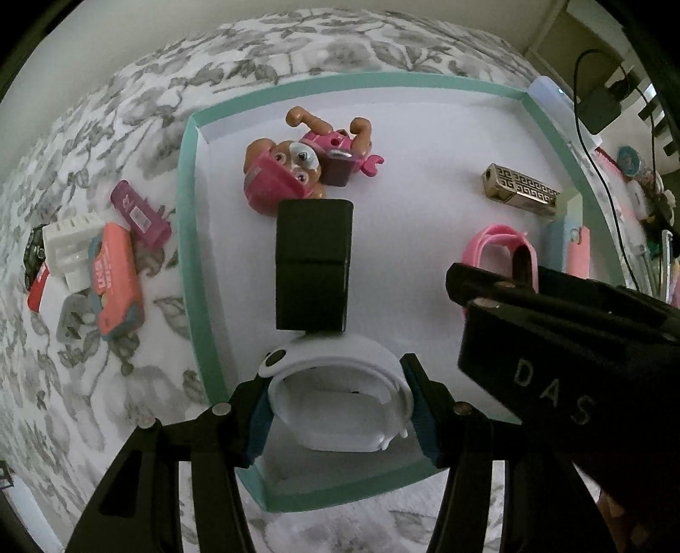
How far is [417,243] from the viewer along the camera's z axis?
0.14 meters

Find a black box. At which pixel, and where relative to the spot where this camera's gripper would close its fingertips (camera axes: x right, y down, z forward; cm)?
(313, 264), offset (-0.9, -4.5, -3.6)

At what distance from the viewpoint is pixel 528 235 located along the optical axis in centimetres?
14.3

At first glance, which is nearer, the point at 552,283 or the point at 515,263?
the point at 552,283

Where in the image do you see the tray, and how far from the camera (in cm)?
(189,238), 11.5 cm

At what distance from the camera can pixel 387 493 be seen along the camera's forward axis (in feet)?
0.38

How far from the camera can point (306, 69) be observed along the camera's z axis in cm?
16.3

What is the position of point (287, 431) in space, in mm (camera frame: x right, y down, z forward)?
(-26, 72, 120)

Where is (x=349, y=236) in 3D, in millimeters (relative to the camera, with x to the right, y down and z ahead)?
(4, -21, 97)

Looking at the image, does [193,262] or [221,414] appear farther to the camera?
[193,262]

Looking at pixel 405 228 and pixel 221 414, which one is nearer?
pixel 221 414

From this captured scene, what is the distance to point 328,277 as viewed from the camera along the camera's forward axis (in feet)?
0.31

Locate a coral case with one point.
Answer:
(117, 279)

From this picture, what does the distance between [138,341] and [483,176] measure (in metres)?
0.25

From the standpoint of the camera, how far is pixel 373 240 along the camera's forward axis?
0.449 feet

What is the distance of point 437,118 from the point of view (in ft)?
0.52

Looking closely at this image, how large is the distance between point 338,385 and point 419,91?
209mm

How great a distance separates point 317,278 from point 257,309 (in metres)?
0.05

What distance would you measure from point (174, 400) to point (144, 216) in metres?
0.12

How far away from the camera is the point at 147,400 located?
11.9 cm

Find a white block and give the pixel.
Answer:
(70, 247)

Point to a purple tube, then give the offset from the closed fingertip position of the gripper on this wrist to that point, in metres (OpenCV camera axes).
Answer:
(140,215), offset (-0.130, -0.085, -0.001)

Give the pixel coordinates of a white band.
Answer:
[340,400]
